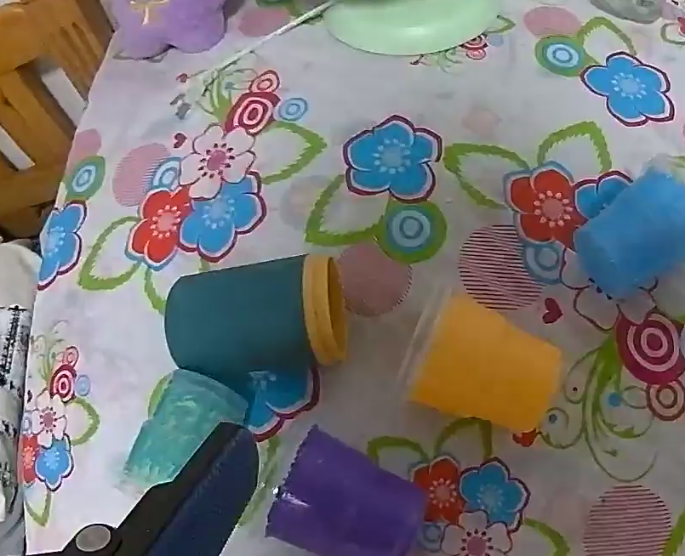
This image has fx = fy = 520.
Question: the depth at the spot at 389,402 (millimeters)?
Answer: Approx. 316 mm

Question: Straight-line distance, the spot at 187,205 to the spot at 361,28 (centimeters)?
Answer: Approx. 22.2 cm

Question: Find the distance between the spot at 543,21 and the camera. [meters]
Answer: Approx. 0.436 m

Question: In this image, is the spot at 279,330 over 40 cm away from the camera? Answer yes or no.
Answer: No

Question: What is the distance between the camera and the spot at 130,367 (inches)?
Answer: Approx. 14.2 in

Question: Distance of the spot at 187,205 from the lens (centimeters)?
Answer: Approx. 41.2 cm

